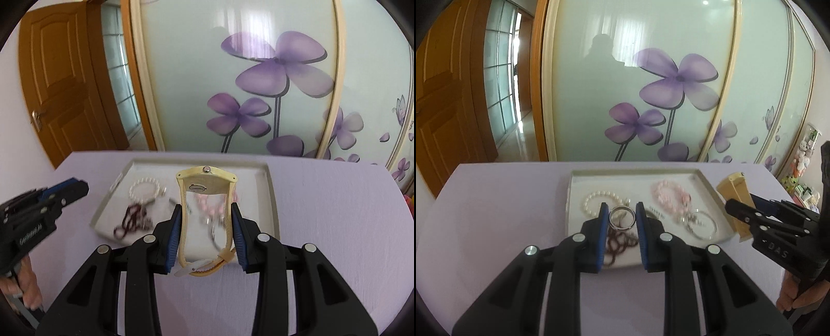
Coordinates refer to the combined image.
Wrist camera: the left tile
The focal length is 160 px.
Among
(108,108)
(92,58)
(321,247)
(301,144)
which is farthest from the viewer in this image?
(108,108)

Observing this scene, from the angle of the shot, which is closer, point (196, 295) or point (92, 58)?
point (196, 295)

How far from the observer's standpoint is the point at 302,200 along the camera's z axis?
0.248 m

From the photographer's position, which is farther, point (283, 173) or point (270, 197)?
point (283, 173)

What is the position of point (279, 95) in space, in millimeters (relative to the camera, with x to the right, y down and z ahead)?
(289, -288, 542)

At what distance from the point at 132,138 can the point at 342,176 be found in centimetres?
237.6

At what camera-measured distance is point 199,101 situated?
621mm

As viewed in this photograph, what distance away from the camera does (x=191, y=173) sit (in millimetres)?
116

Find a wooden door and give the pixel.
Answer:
(59, 78)

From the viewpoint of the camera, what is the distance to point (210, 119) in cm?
66.7

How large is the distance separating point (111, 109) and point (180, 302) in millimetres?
1899

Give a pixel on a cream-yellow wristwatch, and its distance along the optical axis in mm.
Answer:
(206, 182), 122 mm

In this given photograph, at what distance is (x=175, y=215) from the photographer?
0.101 metres

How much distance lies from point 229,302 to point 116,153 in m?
0.450

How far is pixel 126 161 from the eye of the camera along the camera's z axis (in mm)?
378

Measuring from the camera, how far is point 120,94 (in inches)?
68.44

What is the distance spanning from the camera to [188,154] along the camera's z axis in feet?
1.241

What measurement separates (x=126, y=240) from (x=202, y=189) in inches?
6.87

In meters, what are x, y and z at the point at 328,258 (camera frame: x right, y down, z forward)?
(0.183, 0.136, 0.156)
